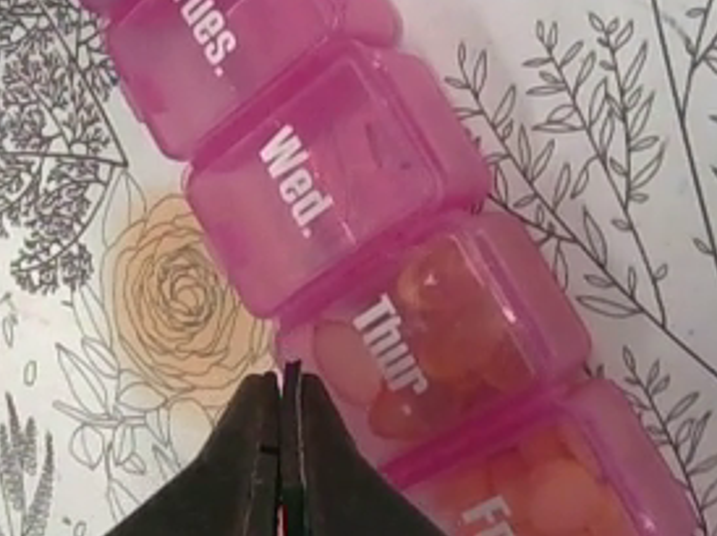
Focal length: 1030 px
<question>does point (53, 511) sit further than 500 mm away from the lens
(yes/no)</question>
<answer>No</answer>
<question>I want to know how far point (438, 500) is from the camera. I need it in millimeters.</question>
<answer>I'd estimate 145 mm.</answer>
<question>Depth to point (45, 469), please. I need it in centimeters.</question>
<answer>About 21.4 cm.</answer>
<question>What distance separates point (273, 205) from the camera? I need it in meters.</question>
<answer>I'd say 0.153 m.</answer>
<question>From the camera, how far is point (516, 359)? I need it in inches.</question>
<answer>That's 5.5 in.</answer>
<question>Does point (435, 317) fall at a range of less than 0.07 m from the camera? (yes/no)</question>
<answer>No</answer>
